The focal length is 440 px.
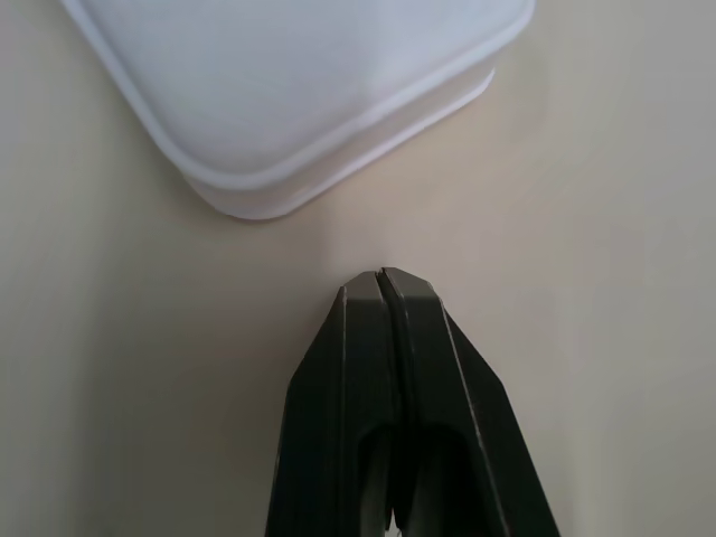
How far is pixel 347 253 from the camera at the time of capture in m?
0.101

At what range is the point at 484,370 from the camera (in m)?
0.064

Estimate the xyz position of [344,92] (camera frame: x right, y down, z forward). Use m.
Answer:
(-0.002, -0.033, 0.082)

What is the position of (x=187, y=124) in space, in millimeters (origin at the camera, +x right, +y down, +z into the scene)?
(-30, -26, 79)

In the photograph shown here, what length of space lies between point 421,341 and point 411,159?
0.181 ft

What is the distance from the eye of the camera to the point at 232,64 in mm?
82

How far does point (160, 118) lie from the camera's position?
0.262 ft

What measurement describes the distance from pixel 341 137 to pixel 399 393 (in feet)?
0.158

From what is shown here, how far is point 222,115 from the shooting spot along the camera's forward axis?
79 mm

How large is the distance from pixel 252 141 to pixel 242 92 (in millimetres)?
10

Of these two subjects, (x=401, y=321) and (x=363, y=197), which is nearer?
(x=401, y=321)

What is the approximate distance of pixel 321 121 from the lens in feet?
0.266

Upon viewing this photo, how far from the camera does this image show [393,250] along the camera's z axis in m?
0.102

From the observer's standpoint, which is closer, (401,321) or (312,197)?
(401,321)

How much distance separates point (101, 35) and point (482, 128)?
0.085 metres

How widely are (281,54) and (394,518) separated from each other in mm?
83

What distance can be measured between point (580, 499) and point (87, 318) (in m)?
0.112

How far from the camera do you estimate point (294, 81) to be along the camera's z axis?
82 mm

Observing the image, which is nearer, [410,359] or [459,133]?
[410,359]

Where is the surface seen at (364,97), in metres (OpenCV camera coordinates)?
(0.002, -0.032, 0.083)

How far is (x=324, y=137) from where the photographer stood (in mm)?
82
